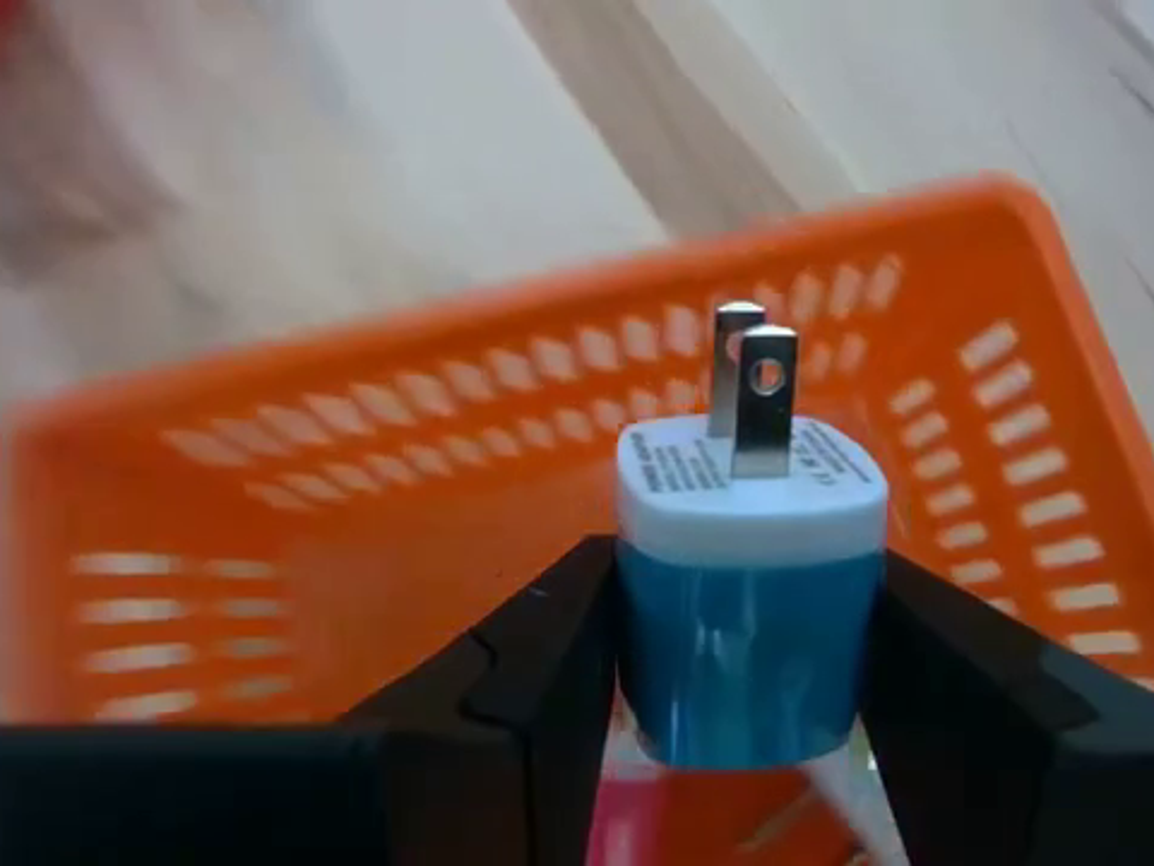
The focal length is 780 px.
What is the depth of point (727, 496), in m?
0.085
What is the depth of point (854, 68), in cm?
18.9
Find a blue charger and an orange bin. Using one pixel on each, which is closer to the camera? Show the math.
Blue charger: at (748, 484), depth ≈ 8.9 cm
Orange bin: at (289, 501), depth ≈ 14.3 cm
Comparison: 8.9 < 14.3
Closer to the camera: blue charger
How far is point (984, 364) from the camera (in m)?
0.129
